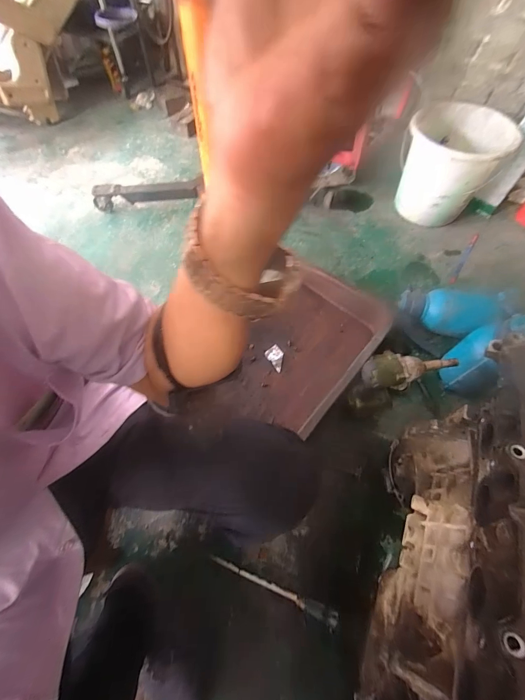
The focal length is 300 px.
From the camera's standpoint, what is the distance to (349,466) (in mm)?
765

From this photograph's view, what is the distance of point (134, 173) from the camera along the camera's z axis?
1.378 meters

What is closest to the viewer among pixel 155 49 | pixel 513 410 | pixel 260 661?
pixel 513 410

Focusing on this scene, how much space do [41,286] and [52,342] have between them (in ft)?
0.122

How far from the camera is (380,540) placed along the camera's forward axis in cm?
69.6

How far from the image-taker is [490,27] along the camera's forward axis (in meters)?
0.953

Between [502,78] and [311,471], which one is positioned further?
[502,78]

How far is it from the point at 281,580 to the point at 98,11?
8.264 feet

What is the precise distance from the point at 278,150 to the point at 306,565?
0.793m

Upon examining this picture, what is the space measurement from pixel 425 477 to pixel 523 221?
1127 mm

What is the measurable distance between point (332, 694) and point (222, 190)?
0.863 m

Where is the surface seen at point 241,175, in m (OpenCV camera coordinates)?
(-0.008, -0.067, 0.112)

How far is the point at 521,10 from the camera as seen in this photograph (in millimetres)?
888

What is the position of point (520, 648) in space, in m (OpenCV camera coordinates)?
(0.177, 0.205, 0.223)

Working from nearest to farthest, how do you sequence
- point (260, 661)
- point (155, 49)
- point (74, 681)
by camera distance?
point (74, 681)
point (260, 661)
point (155, 49)

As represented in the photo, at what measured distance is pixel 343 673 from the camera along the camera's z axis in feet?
2.070

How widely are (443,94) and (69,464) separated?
1.583 meters

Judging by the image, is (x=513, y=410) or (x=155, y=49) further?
(x=155, y=49)

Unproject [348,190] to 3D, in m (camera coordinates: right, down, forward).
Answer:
(0.357, -0.670, 1.232)

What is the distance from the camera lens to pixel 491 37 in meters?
0.974

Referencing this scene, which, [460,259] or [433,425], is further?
[460,259]

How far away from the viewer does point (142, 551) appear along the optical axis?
2.254ft

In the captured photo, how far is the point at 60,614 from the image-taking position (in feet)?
1.188
